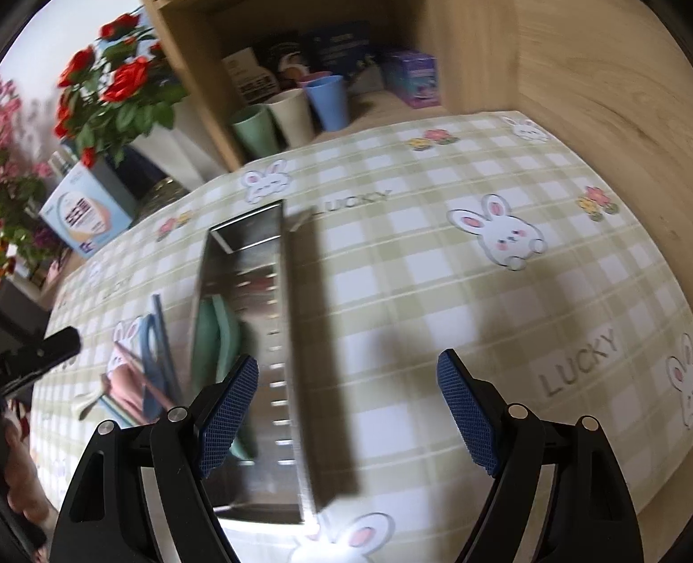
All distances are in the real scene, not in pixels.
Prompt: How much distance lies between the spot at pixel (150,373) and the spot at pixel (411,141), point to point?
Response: Looks like 44.5cm.

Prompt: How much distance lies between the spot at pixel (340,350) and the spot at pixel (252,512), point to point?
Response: Looks like 15.2cm.

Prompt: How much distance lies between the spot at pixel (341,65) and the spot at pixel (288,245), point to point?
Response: Looks like 55.3cm.

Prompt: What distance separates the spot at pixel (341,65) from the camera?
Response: 51.6cm from the camera.

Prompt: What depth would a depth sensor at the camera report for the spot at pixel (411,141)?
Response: It's 36.1cm away.

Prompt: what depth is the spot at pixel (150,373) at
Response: It's about 22.3cm away.

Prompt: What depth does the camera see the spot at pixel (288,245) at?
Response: Roughly 25.9cm from the viewpoint.

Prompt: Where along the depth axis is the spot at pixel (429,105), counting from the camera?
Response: Looks like 47.1cm.

